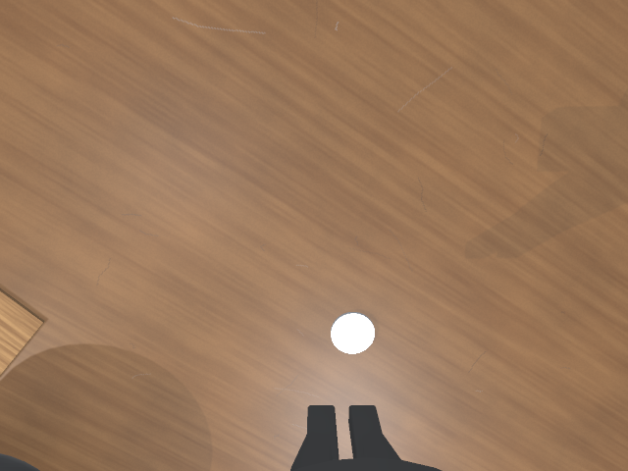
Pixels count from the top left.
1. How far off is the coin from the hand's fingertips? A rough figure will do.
6 centimetres
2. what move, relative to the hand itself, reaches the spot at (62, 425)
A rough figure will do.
Left: 15 centimetres; down: 5 centimetres; forward: 6 centimetres
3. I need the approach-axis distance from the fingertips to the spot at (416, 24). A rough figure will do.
6 centimetres
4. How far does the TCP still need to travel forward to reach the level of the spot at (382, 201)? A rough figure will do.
6 centimetres
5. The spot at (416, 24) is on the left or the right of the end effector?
Right
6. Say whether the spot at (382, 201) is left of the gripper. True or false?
False
